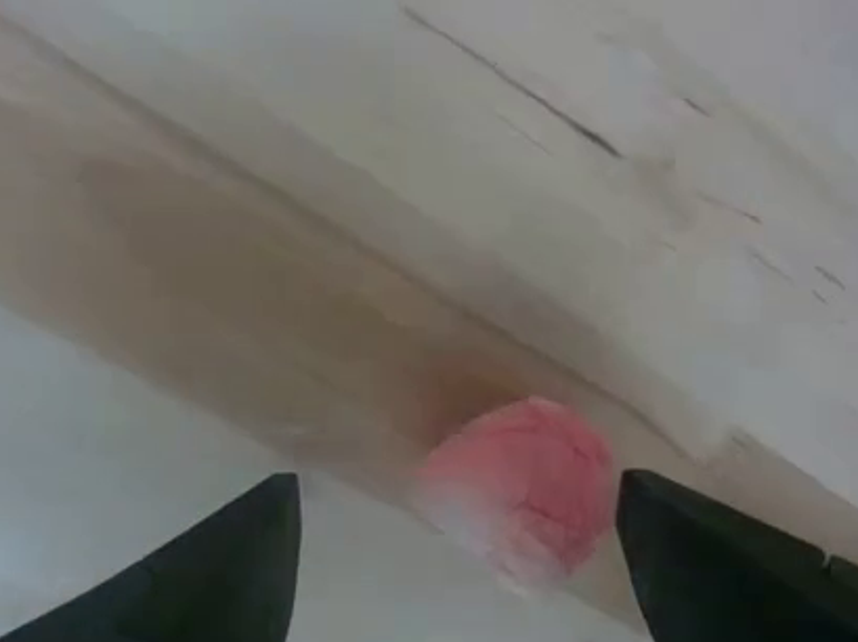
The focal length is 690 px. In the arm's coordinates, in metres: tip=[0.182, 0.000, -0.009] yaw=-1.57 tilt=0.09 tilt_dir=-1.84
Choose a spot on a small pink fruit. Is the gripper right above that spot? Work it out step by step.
Small pink fruit: at (523, 485)
Spot straight below the gripper: (463, 496)
Offset right in the picture ≈ 0.007 m
Offset up in the picture ≈ 0.006 m
Picture right, in the arm's axes = (cos(yaw), sin(yaw)) = (cos(-1.57), sin(-1.57)) = (0.001, -1.000)
Picture up, in the arm's axes = (-sin(yaw), cos(yaw)) = (1.000, 0.001)
Move = offset right × picture right + offset up × picture up = 0.007 × (0.001, -1.000) + 0.006 × (1.000, 0.001) = (0.006, -0.007) m
Target = tip + move = (0.182, 0.000) + (0.006, -0.007) = (0.188, -0.007) m
Length of the move = √(0.006² + (-0.007)²) = 0.009 m
Lined up (within 0.02 m)? 0.009 < 0.02, so yes
